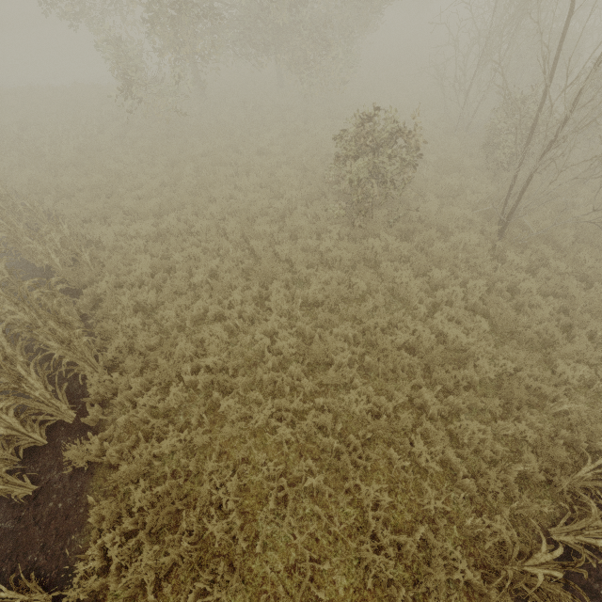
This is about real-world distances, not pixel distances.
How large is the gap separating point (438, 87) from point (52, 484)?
25.4 meters

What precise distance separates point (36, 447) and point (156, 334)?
9.66 ft

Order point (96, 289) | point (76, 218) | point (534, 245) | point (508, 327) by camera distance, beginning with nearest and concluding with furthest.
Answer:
point (508, 327), point (96, 289), point (534, 245), point (76, 218)

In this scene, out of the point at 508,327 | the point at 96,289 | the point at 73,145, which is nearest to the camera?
the point at 508,327

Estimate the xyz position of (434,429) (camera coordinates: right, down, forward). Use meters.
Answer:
(2.44, 2.35, 5.51)

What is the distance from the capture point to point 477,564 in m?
4.51

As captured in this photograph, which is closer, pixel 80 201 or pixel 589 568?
pixel 589 568

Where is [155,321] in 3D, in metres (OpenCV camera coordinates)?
(-3.66, 0.51, 7.58)

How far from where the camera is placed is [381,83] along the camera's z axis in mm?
19562

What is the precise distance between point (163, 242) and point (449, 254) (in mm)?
8676

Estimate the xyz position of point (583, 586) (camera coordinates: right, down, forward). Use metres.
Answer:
(4.09, 4.13, 4.36)

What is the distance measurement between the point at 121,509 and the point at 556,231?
12399mm

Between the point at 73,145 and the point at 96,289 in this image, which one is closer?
the point at 96,289

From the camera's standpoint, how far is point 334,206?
10.0 metres

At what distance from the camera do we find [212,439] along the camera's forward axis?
5.71 metres

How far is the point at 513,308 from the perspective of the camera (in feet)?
25.2

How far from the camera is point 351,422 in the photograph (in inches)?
232

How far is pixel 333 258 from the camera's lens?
27.8 feet

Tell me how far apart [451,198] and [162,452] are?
37.9 ft

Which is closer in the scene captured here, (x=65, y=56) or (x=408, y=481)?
(x=408, y=481)

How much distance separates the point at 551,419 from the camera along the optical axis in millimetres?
5898

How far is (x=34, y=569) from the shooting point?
453 centimetres
